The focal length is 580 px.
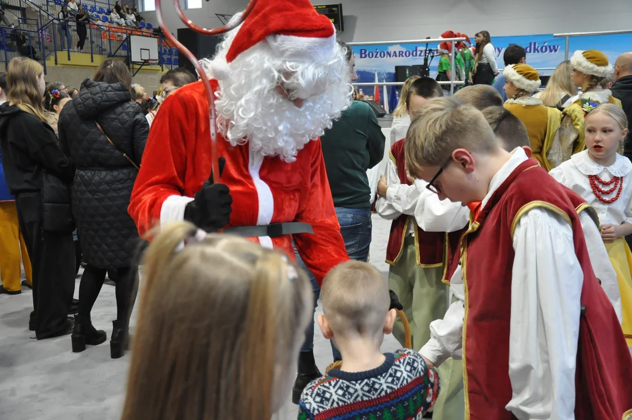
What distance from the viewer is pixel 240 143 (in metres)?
1.81

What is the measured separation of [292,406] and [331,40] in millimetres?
1757

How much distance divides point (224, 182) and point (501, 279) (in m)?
0.86

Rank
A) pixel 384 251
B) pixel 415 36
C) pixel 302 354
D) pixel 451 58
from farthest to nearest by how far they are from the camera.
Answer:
1. pixel 415 36
2. pixel 451 58
3. pixel 384 251
4. pixel 302 354

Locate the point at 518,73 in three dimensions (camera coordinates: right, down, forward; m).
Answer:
(1.25, -0.84, 3.62)

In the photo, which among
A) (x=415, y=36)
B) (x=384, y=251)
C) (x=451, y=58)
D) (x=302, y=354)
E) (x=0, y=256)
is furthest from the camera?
(x=415, y=36)

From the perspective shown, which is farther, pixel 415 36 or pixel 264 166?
pixel 415 36

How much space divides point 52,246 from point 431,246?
2350 millimetres

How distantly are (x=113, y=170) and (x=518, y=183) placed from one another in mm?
2472

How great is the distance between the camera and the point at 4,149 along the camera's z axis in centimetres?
373

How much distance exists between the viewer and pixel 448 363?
240 centimetres

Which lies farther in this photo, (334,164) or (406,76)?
(406,76)

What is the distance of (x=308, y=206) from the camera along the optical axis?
2.01 meters

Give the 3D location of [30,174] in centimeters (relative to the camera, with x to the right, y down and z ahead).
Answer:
(-182, -23, 373)

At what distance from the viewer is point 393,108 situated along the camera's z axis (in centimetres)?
1057

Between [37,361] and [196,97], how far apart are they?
7.69ft

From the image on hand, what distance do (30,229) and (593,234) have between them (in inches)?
135

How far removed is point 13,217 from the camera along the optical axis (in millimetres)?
4555

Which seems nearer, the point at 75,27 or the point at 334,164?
the point at 334,164

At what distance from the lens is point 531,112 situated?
11.5 feet

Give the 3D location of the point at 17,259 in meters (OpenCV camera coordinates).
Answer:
(-2.30, 0.38, 4.50)

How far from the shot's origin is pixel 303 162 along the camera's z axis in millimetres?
1943

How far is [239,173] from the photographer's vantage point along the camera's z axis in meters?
1.81
